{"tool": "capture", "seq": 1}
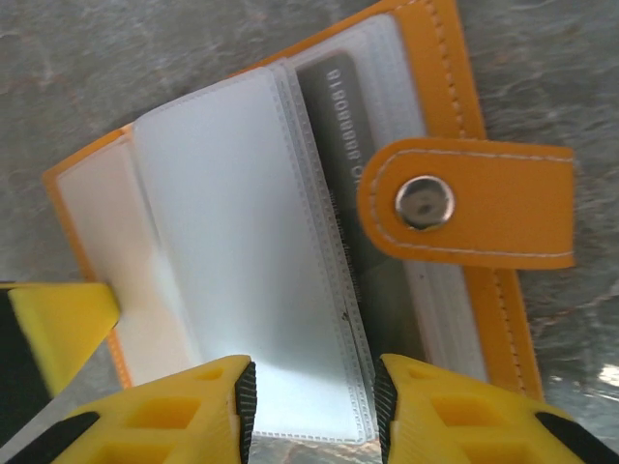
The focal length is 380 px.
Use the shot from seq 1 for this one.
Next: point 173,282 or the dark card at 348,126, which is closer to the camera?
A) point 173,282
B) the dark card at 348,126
B)

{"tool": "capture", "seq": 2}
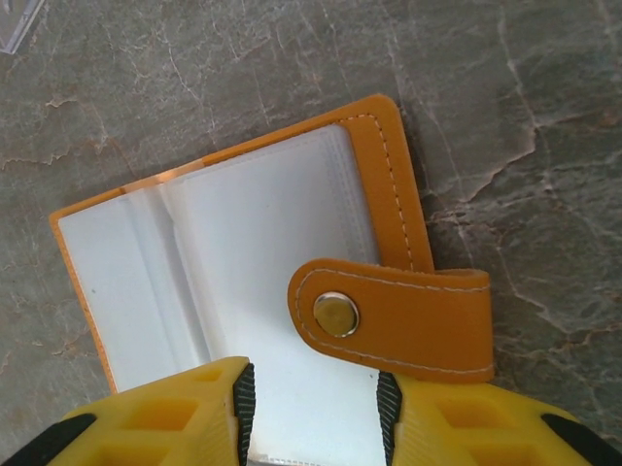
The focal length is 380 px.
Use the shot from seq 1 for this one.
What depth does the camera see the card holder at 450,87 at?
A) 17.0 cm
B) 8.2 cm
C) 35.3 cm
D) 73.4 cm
B)

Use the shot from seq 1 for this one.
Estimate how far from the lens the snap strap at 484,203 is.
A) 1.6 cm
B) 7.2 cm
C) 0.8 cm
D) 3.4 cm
B)

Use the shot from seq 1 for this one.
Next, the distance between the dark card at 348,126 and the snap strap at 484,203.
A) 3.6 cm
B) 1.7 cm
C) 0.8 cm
A)

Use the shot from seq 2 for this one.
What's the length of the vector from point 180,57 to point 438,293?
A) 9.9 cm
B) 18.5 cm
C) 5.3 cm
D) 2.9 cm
A)

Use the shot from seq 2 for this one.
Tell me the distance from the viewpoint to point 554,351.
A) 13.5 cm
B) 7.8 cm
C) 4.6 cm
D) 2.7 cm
B)

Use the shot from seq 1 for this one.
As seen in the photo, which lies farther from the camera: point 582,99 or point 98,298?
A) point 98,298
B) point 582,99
A)

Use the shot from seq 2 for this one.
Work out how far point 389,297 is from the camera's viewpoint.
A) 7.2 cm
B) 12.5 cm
A)

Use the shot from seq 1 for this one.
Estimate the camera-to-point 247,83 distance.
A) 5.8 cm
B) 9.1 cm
B)

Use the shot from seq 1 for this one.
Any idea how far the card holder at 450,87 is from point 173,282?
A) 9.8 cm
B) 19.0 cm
A)

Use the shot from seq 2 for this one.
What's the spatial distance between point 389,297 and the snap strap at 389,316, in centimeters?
0.4 cm

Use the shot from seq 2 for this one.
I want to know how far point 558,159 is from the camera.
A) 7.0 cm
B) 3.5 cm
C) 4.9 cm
A)

